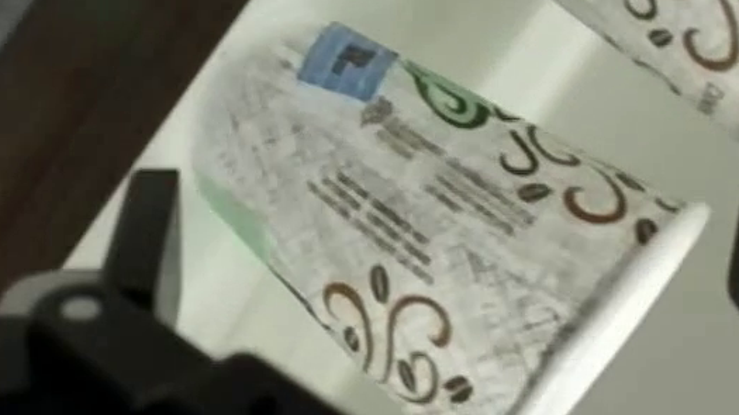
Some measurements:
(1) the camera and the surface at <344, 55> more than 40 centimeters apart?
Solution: No.
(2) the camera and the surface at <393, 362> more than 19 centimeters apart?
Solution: Yes.
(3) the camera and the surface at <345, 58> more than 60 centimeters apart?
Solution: No.
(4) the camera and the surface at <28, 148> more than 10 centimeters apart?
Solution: Yes.
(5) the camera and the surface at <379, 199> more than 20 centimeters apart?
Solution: Yes.
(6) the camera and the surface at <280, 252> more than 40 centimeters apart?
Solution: No.
